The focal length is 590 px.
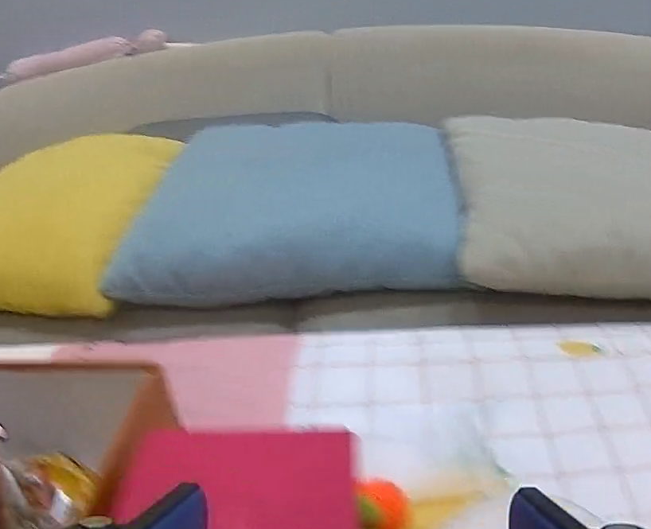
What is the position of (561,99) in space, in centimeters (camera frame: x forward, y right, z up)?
(120.3, 50.5, 37.6)

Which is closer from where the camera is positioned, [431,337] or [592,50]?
[431,337]

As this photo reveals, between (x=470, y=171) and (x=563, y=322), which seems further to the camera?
(x=470, y=171)

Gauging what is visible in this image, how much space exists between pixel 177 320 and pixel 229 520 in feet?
1.515

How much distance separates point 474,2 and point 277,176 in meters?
0.887

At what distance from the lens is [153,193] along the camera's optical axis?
0.776 m

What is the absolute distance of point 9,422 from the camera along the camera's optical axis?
42.9cm

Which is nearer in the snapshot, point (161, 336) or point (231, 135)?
point (161, 336)

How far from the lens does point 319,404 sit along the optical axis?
512 mm

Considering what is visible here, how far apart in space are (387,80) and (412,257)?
723 millimetres

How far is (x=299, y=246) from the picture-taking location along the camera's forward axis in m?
0.650

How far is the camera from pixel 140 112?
1.326m

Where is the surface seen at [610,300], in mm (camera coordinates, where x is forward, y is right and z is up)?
(630, 326, -33)

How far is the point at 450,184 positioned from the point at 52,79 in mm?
1142

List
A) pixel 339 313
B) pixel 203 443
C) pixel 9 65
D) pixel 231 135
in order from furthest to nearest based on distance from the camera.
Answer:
pixel 9 65 > pixel 231 135 > pixel 339 313 > pixel 203 443

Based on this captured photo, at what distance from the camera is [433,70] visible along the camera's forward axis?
1238 millimetres

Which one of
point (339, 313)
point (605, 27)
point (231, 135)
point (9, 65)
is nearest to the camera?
point (339, 313)

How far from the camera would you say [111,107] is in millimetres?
1337

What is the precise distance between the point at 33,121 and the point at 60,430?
1182mm

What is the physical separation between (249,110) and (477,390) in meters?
0.956

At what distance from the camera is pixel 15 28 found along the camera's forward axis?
1448 millimetres

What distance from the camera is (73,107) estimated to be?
1.349 metres

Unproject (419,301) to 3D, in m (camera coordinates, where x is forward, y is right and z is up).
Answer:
(0.671, 0.106, -0.042)
